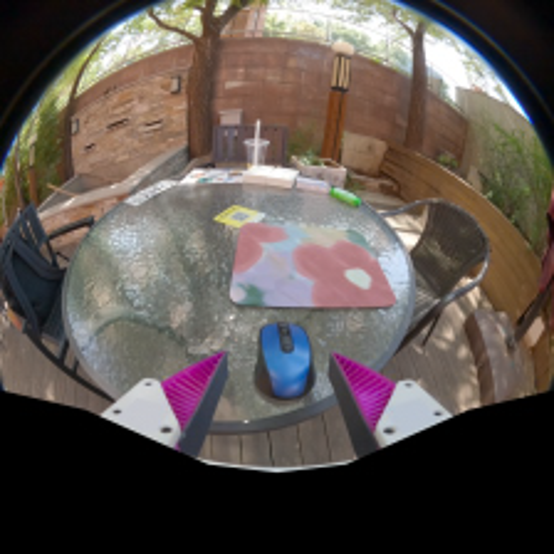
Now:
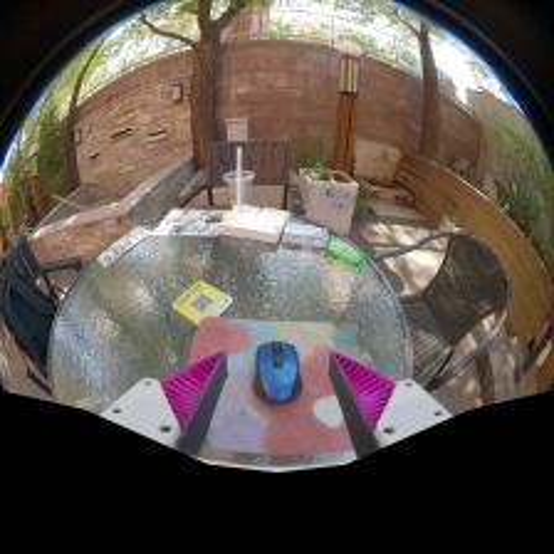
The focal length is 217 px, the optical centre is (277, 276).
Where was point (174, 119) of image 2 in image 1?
[171, 110]
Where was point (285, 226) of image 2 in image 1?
[297, 177]
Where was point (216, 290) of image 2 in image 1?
[250, 211]
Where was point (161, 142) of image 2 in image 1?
[157, 132]
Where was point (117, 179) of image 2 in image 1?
[110, 168]
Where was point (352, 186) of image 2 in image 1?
[341, 171]
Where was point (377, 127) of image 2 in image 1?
[364, 121]
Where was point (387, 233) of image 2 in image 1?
hidden
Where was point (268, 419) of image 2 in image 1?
[312, 281]
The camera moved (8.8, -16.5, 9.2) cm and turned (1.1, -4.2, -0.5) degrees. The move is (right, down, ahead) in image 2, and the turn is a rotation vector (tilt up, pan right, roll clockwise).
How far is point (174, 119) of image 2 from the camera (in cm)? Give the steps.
In image 1: (171, 110)
Lens distortion: too large to triangulate
Depth ≈ 218.9 cm
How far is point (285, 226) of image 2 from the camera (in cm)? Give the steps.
In image 1: (297, 177)
Lens distortion: too large to triangulate
Depth ≈ 53.3 cm
